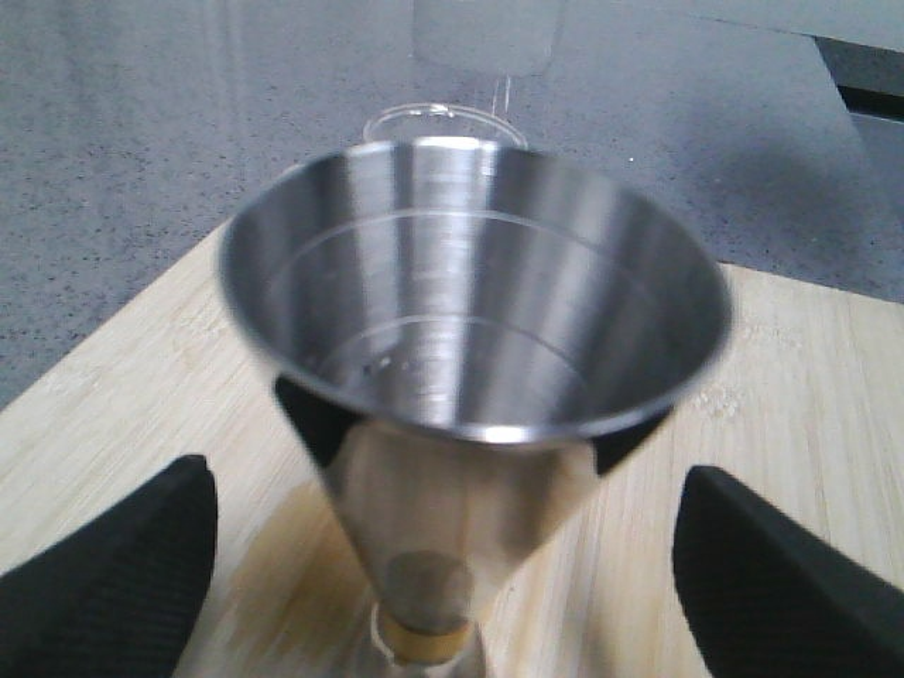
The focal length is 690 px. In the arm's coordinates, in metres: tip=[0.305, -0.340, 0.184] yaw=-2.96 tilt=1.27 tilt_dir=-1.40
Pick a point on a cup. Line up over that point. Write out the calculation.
Cup: pixel (468, 311)
Going straight down, the gripper lands at: (450, 508)
Offset right in the image ≈ 0.000 m
Offset up in the image ≈ 0.007 m
Image right, in the arm's axes = (cos(yaw), sin(yaw)) = (cos(-2.96), sin(-2.96)) = (-0.984, -0.181)
Image up, in the arm's axes = (-sin(yaw), cos(yaw)) = (0.181, -0.984)
Move = offset right × image right + offset up × image up = 0.000 × (-0.984, -0.181) + 0.007 × (0.181, -0.984) = (0.001, -0.007) m
New position = tip + move = (0.305, -0.340) + (0.001, -0.007) = (0.306, -0.347) m
Distance to move = √(0.001² + (-0.007)²) = 0.007 m
Already lined up (within 0.02 m)? 0.007 < 0.02, so yes
